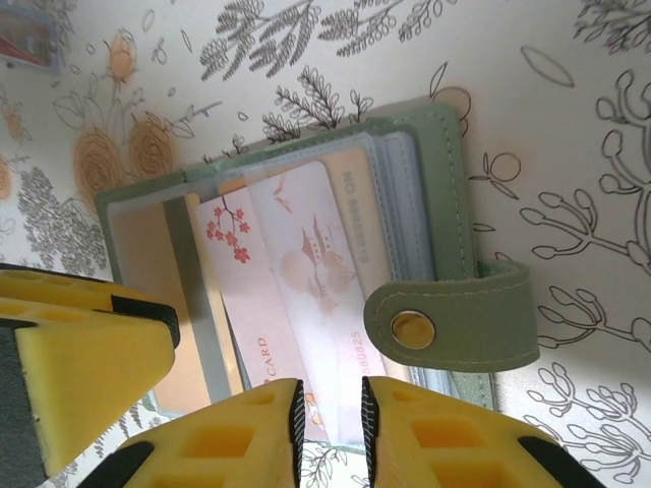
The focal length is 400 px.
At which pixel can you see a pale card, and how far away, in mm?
(316, 264), 114 mm

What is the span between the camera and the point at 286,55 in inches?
4.70

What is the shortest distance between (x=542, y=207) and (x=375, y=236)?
1.59 inches

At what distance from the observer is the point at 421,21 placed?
0.321 feet

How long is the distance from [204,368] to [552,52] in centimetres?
14.9

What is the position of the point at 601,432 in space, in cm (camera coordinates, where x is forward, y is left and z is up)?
(9.7, -6.7, -4.6)

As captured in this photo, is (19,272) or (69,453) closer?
(69,453)

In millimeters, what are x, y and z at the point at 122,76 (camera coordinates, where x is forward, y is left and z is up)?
(160, 84, 68)

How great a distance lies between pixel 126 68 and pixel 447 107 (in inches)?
5.11

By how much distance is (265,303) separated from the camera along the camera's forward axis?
12.8 cm

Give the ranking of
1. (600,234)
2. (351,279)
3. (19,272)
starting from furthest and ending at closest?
(19,272)
(351,279)
(600,234)

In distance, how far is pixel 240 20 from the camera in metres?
0.12

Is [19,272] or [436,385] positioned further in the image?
[19,272]

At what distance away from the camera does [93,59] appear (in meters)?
0.17

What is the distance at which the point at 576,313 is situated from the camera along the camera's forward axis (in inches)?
3.71

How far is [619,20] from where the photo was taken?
0.259 feet

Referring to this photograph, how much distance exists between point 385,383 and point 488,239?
4.5 centimetres

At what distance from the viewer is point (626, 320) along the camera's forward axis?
0.293ft
